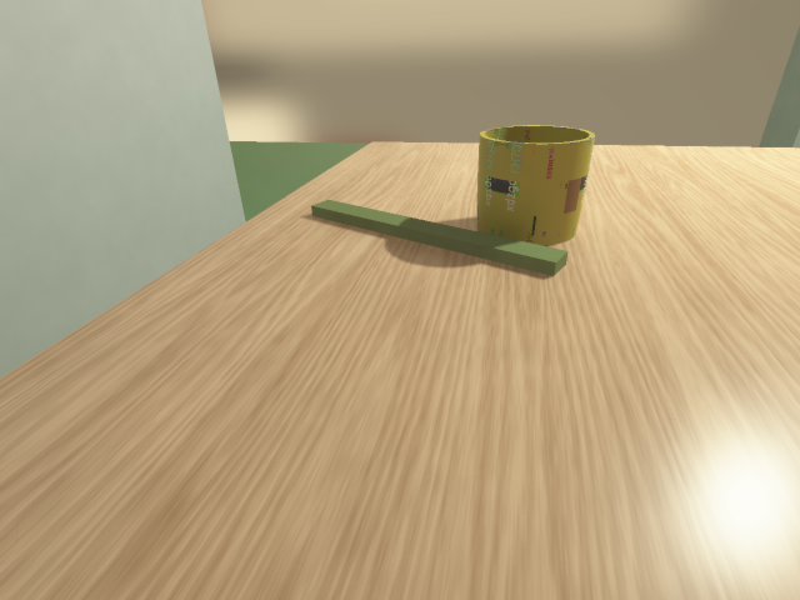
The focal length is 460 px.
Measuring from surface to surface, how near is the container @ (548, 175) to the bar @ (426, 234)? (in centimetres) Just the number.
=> 1.4
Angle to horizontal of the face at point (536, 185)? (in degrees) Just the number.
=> 89
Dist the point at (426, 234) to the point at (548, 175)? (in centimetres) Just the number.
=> 11.2
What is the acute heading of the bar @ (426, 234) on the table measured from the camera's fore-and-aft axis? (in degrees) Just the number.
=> 52
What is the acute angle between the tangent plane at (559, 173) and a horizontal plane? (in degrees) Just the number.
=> 90
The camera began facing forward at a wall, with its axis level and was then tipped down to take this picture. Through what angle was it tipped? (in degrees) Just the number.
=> 29
